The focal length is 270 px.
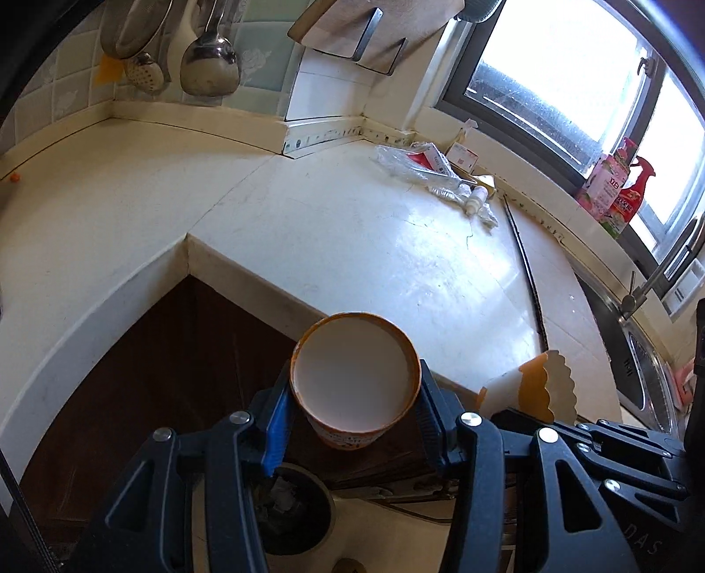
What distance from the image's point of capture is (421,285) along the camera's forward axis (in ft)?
0.646

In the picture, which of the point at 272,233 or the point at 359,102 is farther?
the point at 359,102

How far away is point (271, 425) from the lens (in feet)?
0.249

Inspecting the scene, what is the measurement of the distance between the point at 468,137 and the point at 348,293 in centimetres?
54.7

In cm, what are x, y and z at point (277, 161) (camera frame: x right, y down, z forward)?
(-8.4, -15.8, 27.6)

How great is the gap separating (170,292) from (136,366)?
0.272 feet

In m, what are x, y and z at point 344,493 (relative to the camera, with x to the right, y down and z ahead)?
(-0.015, 0.466, 0.529)

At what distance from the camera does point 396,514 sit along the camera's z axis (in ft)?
2.185

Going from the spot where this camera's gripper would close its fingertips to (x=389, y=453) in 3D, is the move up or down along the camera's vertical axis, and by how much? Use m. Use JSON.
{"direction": "down", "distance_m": 0.142}

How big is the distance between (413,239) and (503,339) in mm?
118

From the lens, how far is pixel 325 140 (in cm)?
36.8

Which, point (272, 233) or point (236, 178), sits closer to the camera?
point (272, 233)

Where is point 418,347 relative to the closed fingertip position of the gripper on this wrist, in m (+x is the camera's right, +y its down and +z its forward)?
(0.041, -0.006, 0.026)

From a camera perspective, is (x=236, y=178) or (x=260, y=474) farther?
(x=236, y=178)

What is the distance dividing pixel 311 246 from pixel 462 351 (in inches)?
4.97

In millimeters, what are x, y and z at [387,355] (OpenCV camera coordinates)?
(14, 23, 106)

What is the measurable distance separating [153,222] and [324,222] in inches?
5.44

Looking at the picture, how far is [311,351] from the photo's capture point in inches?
4.14

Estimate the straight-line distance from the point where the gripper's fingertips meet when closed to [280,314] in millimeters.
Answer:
59

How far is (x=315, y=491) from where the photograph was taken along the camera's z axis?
0.520m

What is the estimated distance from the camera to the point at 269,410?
0.083 meters

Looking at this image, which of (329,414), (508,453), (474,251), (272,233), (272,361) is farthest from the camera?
(474,251)

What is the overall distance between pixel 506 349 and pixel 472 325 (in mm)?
35

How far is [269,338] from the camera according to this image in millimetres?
191

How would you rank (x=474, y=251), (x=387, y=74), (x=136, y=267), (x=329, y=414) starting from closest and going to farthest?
1. (x=329, y=414)
2. (x=136, y=267)
3. (x=474, y=251)
4. (x=387, y=74)

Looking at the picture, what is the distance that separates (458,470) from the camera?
0.210 ft

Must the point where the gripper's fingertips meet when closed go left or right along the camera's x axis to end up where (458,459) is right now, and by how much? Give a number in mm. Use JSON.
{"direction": "right", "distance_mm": 32}
